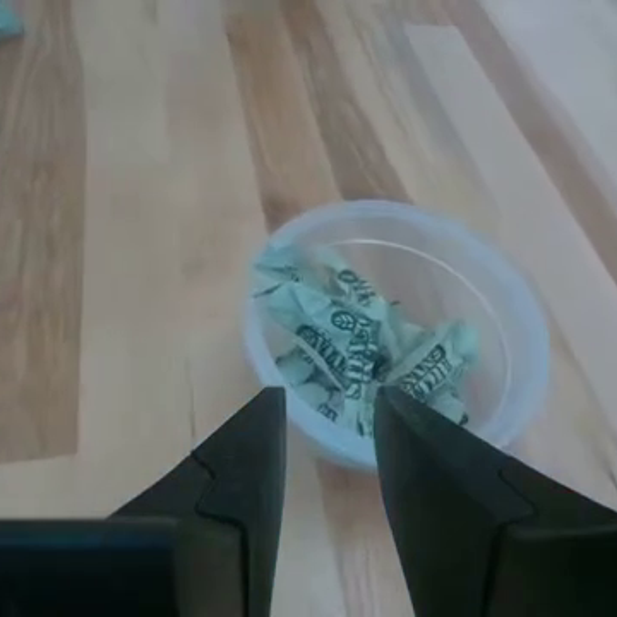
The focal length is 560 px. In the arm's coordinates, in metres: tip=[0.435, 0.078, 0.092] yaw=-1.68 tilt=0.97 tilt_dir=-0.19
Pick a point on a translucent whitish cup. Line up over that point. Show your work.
Translucent whitish cup: at (434, 268)
Going straight down, the gripper lands at: (272, 538)
Gap right in the image ~ 0.062 m
Gap up in the image ~ 0.098 m
Image right, in the arm's axes = (cos(yaw), sin(yaw)) = (cos(-1.68), sin(-1.68)) = (-0.109, -0.994)
Image up, in the arm's axes = (-sin(yaw), cos(yaw)) = (0.994, -0.109)
Move = gap right * image right + gap up * image up = 0.062 * (-0.109, -0.994) + 0.098 * (0.994, -0.109) = (0.091, -0.072) m
Goal = tip + move = (0.435, 0.078) + (0.091, -0.072) = (0.526, 0.006) m
Length of the move = sqrt(0.091**2 + (-0.072)**2) = 0.116 m
Lined up already (within 0.02 m)? 0.116 >= 0.02, so no
